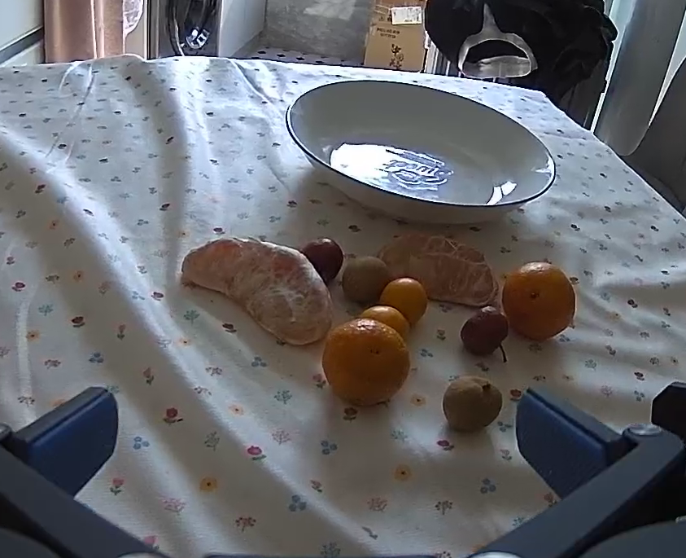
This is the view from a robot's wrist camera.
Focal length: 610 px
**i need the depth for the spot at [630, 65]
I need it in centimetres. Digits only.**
130.2

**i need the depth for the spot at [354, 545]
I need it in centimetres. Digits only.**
22.4

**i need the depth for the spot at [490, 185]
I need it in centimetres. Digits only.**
46.7

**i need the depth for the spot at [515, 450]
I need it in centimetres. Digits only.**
27.2

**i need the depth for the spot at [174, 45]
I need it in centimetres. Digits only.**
182.0

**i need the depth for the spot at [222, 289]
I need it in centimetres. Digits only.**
32.9

